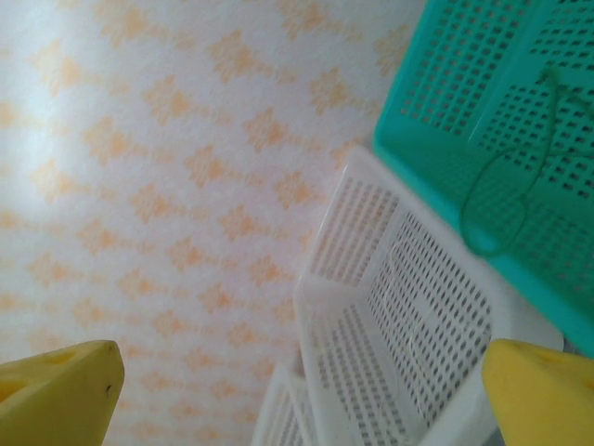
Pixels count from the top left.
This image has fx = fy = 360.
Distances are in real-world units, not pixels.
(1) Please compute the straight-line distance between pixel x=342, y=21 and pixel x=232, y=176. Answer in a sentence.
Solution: My estimate is 9.2 inches.
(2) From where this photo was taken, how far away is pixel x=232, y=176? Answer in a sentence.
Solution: The depth is 19.4 inches.
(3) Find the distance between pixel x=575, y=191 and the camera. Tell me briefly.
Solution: 11.3 inches, roughly.
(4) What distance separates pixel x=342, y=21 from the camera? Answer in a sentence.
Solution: I'd estimate 16.7 inches.
